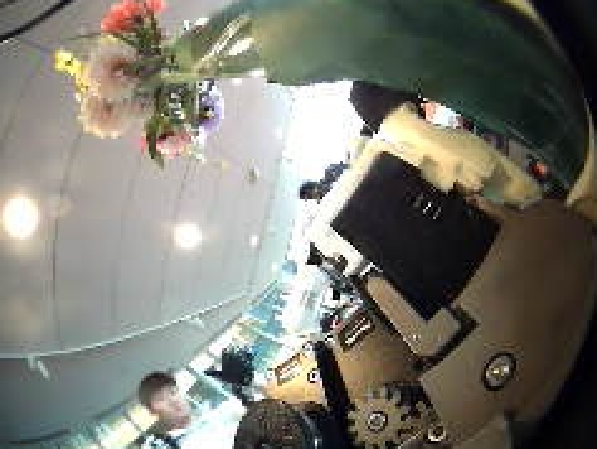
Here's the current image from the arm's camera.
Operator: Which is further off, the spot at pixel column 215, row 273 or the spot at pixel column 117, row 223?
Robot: spot at pixel column 215, row 273
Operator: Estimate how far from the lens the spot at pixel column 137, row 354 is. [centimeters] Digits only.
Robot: 148
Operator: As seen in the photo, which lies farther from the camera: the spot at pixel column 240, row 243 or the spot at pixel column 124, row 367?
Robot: spot at pixel column 240, row 243
